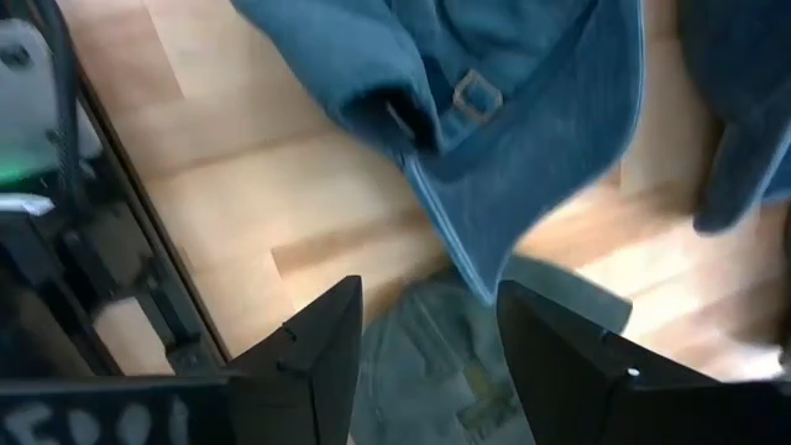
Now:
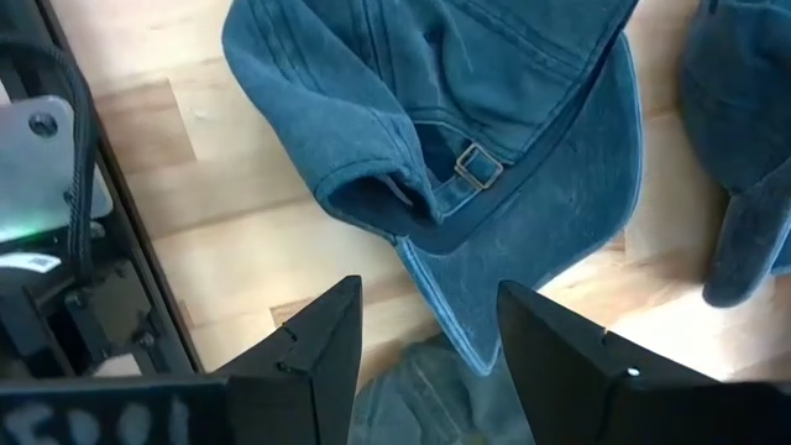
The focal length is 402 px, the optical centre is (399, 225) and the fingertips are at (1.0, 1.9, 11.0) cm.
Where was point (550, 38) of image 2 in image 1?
out of view
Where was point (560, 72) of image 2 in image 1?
out of view
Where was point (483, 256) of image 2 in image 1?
[486, 188]
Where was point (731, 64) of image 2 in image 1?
out of view
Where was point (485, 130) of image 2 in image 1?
[483, 58]
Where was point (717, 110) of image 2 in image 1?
[720, 31]
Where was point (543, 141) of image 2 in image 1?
[543, 69]
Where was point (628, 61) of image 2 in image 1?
out of view
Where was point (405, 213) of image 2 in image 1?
[409, 141]
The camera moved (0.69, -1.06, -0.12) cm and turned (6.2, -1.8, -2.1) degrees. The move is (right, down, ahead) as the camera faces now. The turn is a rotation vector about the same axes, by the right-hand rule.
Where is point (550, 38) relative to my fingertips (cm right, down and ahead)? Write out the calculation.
Same point in image 1: out of view, so can't triangulate
Depth by eye ≈ 18.8 cm
Right of the camera = (x - centre x) · depth / focal length = (550 - 399) · 18.8 / 402 = 7.1 cm
Down from the camera = (y - centre y) · depth / focal length = (38 - 225) · 18.8 / 402 = -8.7 cm
From the fingertips = (right, down, depth) - fingertips = (7.1, -8.7, 18.8) - (1.0, 1.9, 11.0) = (6.1, -10.6, 7.8) cm
Between the fingers? no
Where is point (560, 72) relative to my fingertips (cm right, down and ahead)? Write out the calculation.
Same point in image 1: out of view, so can't triangulate
Depth by eye ≈ 19.2 cm
Right of the camera = (x - centre x) · depth / focal length = (560 - 399) · 19.2 / 402 = 7.7 cm
Down from the camera = (y - centre y) · depth / focal length = (72 - 225) · 19.2 / 402 = -7.3 cm
From the fingertips = (right, down, depth) - fingertips = (7.7, -7.3, 19.2) - (1.0, 1.9, 11.0) = (6.7, -9.2, 8.2) cm
Between the fingers? no
